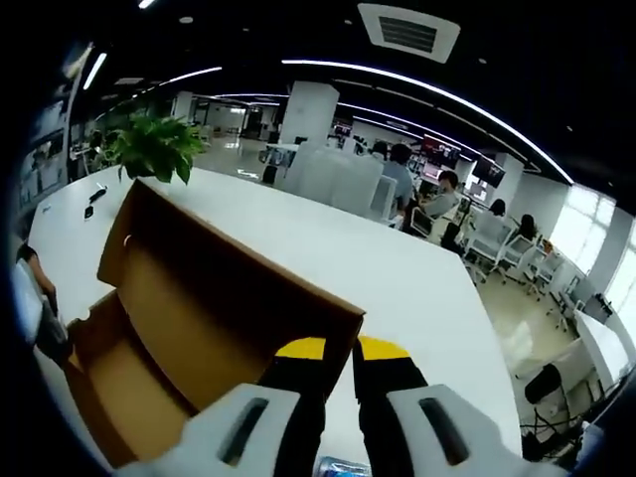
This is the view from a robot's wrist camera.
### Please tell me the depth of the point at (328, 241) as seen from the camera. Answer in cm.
63.3 cm

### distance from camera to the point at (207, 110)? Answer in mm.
4276 mm

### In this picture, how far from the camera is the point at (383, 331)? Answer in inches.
14.8 in

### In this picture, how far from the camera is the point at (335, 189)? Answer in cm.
100.6 cm

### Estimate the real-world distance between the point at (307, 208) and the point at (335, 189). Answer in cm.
24.5 cm

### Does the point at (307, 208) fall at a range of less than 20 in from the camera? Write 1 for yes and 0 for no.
0

